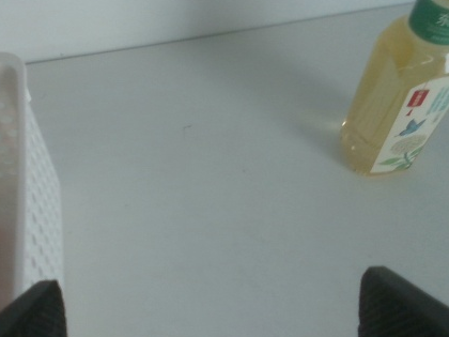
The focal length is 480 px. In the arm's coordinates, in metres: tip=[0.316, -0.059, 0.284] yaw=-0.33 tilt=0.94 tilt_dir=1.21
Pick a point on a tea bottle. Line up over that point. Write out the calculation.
Tea bottle: pixel (411, 89)
Where the gripper would land: below the picture
Error right in the picture: about 0.147 m
Error up in the picture: about 0.195 m
Picture right, in the arm's axes = (cos(yaw), sin(yaw)) = (cos(-0.33), sin(-0.33)) = (0.946, -0.324)
Picture up, in the arm's axes = (-sin(yaw), cos(yaw)) = (0.324, 0.946)
Move = error right * picture right + error up * picture up = 0.147 * (0.946, -0.324) + 0.195 * (0.324, 0.946) = (0.202, 0.137) m
Target = tip + move = (0.316, -0.059) + (0.202, 0.137) = (0.518, 0.078) m
Distance to move = sqrt(0.202^2 + 0.137^2) = 0.244 m
Lined up already (within 0.02 m)? 0.244 >= 0.02, so no
